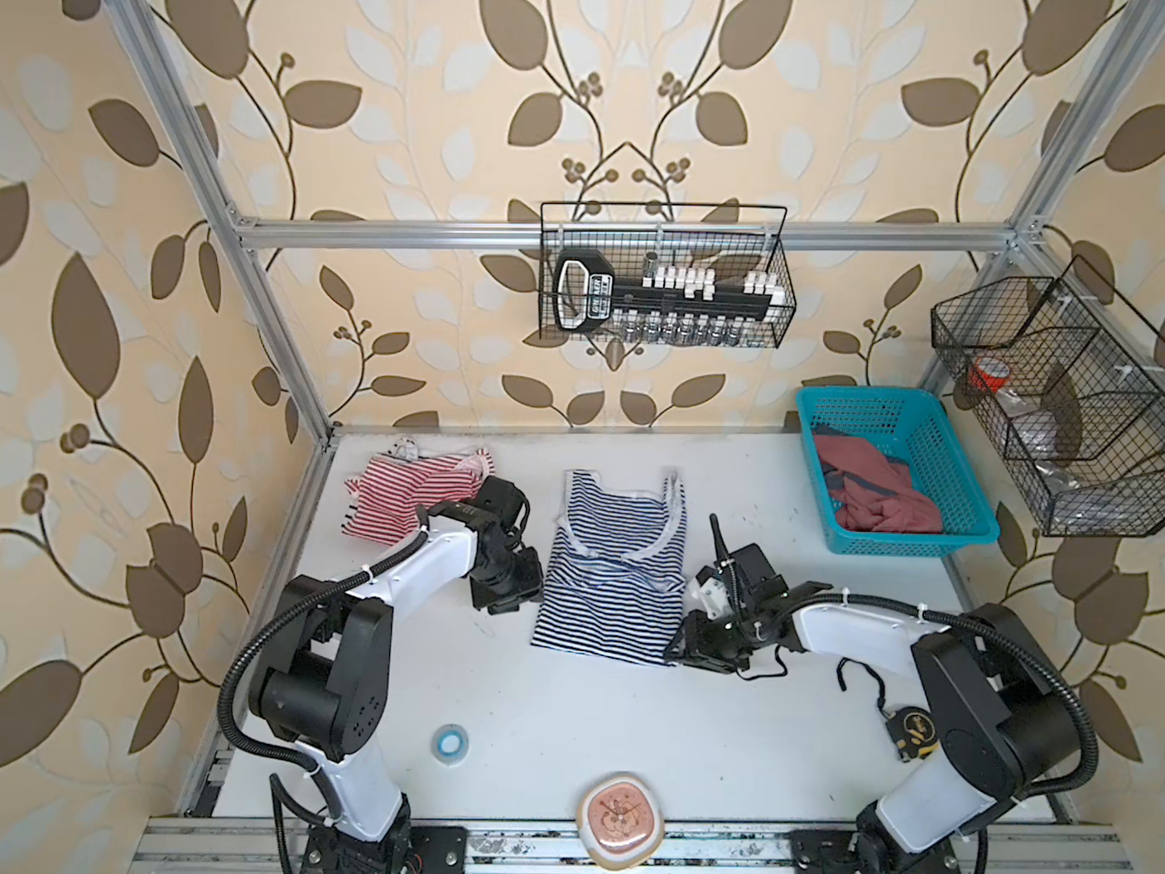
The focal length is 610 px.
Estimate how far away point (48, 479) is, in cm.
63.3
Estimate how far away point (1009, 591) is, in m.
0.980
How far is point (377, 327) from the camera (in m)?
1.084
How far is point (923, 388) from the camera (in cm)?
115.1
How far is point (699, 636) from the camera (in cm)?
82.2
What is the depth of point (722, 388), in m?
1.189
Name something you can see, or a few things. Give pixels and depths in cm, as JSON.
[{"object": "blue tape roll", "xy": [450, 743], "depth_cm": 85.1}, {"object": "black socket tool set", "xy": [669, 306], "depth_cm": 85.4}, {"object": "aluminium frame", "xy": [251, 237], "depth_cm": 92.9}, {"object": "pink round dish", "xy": [620, 818], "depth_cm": 76.0}, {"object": "teal plastic laundry basket", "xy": [894, 475], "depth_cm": 113.1}, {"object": "pink red garment", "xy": [910, 510], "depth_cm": 102.5}]
